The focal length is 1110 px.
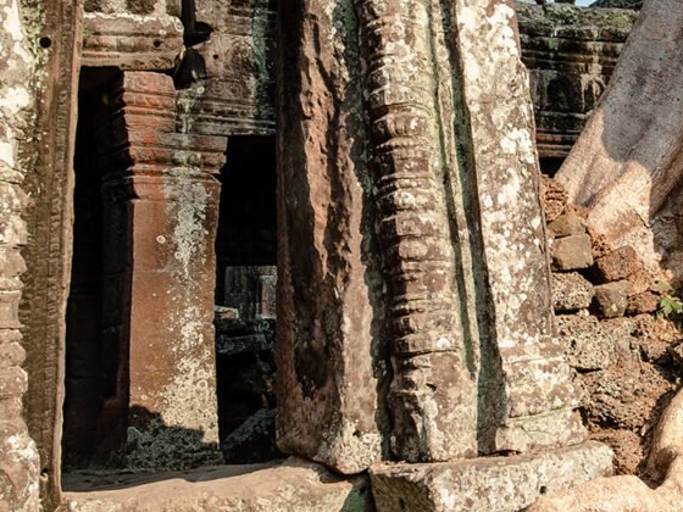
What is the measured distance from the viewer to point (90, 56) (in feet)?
22.0

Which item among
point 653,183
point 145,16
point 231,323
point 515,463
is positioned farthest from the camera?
point 231,323

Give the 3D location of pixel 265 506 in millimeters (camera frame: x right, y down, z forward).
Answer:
(-202, 706, 3252)

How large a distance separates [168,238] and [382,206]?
363 centimetres

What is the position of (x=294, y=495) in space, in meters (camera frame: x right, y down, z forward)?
(-0.12, 0.69, 3.30)

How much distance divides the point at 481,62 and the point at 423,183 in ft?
1.52

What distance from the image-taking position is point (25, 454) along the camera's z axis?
278 centimetres

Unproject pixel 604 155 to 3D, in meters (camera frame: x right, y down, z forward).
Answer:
(1.04, -0.40, 4.28)

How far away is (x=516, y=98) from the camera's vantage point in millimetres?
3528

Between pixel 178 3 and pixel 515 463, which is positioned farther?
pixel 178 3

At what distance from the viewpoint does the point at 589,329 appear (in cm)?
383

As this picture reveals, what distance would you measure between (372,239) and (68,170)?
92cm

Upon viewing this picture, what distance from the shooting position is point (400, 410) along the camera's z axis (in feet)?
10.9

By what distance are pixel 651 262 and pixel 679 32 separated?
3.23ft

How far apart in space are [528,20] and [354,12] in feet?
11.4

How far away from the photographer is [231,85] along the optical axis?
7.08m

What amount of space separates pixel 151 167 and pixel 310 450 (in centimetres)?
364

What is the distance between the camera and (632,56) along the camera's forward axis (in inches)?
175

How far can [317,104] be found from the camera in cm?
359

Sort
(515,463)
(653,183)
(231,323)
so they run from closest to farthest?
(515,463), (653,183), (231,323)

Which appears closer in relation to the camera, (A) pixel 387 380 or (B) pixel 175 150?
(A) pixel 387 380

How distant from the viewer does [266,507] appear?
3.25 metres
